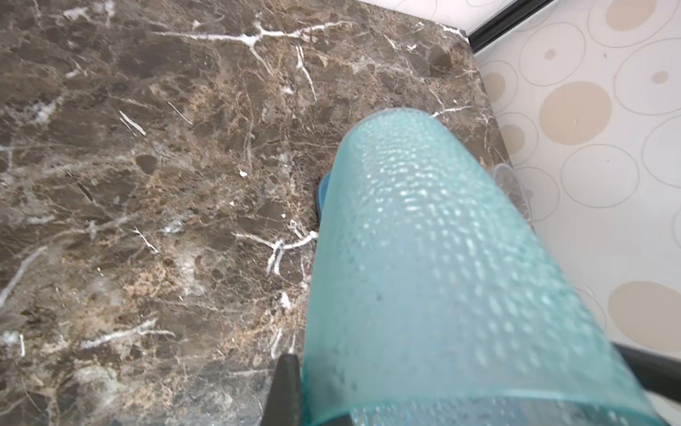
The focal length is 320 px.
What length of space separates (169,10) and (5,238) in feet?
0.771

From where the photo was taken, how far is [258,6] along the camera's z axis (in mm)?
358

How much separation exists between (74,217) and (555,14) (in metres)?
0.795

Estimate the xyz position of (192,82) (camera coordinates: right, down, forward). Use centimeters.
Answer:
(-14.5, -11.9, 29.1)

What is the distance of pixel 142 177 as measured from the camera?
250mm

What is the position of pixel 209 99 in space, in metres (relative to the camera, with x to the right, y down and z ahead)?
(-0.131, -0.105, 0.299)

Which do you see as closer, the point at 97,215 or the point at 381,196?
the point at 381,196

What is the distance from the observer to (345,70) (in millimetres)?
427

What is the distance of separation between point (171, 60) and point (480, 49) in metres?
0.664

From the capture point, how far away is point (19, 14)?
21.5 centimetres

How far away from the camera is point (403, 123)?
137 mm

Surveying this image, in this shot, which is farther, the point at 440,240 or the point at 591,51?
the point at 591,51

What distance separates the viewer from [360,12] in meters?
0.473

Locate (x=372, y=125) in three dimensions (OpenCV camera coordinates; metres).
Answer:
(0.013, -0.037, 0.142)

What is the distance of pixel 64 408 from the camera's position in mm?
198

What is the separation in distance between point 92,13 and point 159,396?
0.302 m

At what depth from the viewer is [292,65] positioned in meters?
0.373

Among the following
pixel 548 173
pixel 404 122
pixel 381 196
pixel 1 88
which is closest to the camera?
pixel 381 196

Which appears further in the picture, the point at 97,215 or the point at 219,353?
the point at 219,353

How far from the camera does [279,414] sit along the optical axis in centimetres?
7.3

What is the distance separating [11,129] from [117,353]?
17.0 centimetres

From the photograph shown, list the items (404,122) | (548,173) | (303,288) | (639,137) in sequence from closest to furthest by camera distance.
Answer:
(404,122)
(303,288)
(639,137)
(548,173)

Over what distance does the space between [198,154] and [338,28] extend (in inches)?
10.89
